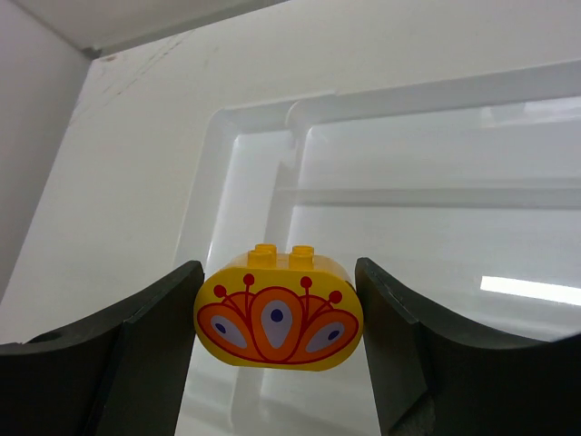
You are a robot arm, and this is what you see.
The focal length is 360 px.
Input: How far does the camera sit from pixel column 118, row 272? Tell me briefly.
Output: Estimated at 41.2 cm.
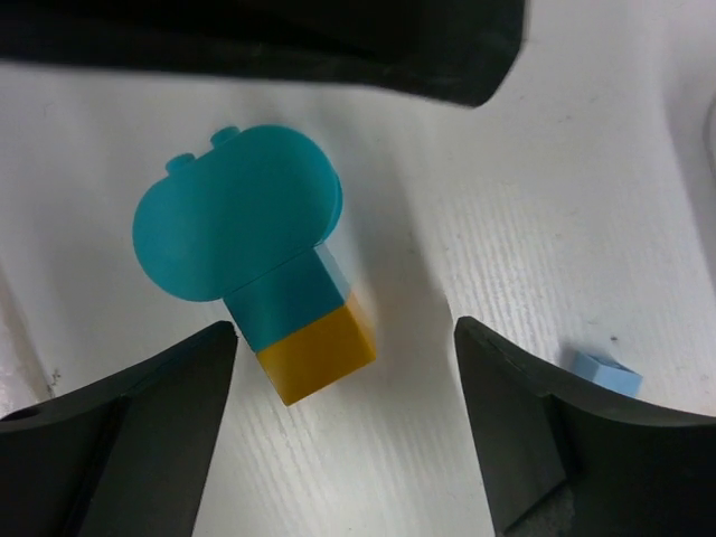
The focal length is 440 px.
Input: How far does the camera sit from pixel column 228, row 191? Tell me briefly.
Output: Estimated at 12.6 cm.
